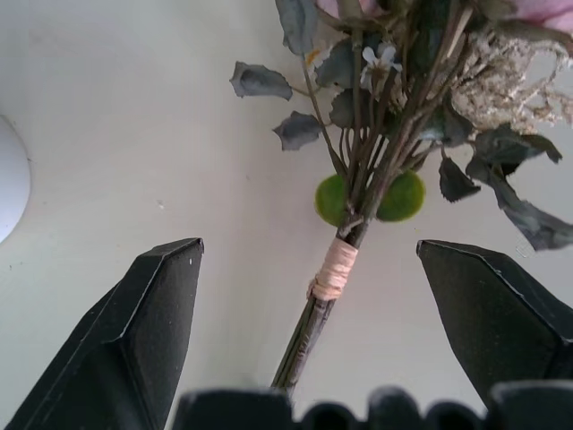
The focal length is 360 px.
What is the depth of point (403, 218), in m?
0.159
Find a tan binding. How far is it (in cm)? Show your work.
Position in the image: (333, 268)
Opposite edges: (320, 300), (348, 244)
Apparent span = √((348 - 320)² + (300 - 244)²) = 63 px
Real span ≈ 2.6 cm
Depth = focal length · real span / apparent span = 360 · 2.6 / 63 = 14.9 cm
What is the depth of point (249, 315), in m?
0.173
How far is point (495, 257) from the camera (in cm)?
7.5
